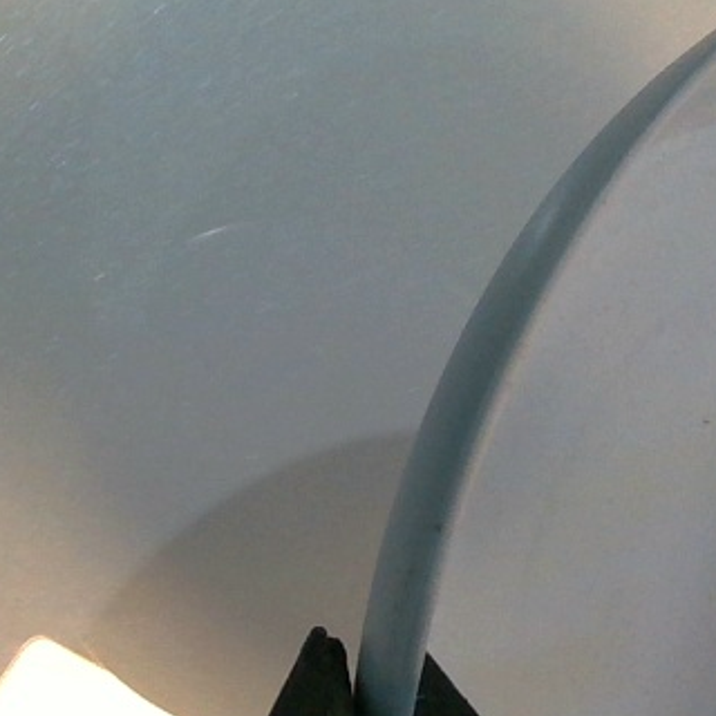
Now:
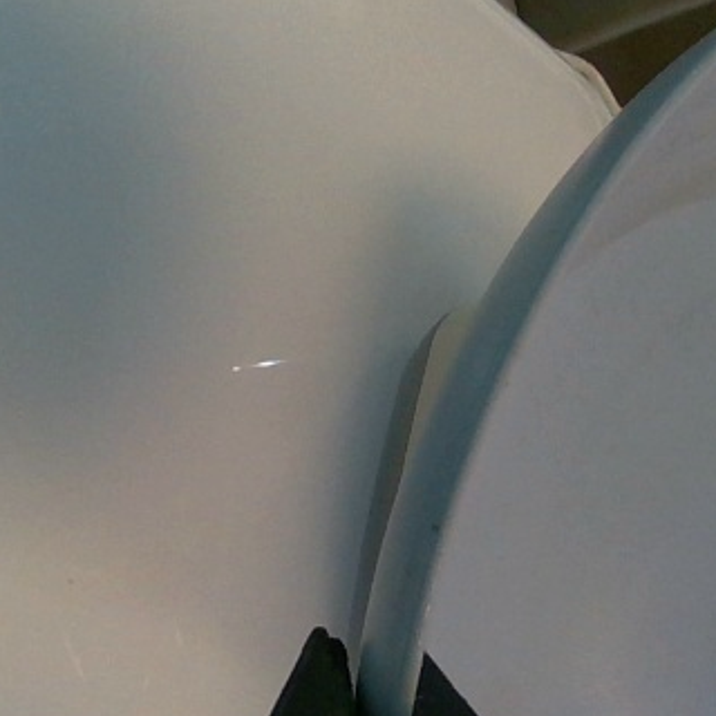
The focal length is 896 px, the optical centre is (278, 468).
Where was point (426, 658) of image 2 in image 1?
on the gripper
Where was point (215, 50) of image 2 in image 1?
out of view
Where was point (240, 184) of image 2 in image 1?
out of view
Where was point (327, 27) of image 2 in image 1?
out of view
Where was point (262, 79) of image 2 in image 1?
out of view
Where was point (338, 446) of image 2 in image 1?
out of view
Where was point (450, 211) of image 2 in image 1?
out of view
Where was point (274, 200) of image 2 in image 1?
out of view
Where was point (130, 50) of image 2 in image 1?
out of view
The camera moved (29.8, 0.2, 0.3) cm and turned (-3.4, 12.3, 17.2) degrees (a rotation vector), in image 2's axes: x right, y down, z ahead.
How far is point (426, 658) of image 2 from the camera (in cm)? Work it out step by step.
Match in image 1: it moves with the camera, so can't triangulate
Depth ~ 8.9 cm
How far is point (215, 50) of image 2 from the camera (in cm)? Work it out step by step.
Match in image 1: out of view, so can't triangulate
Depth ~ 43.7 cm
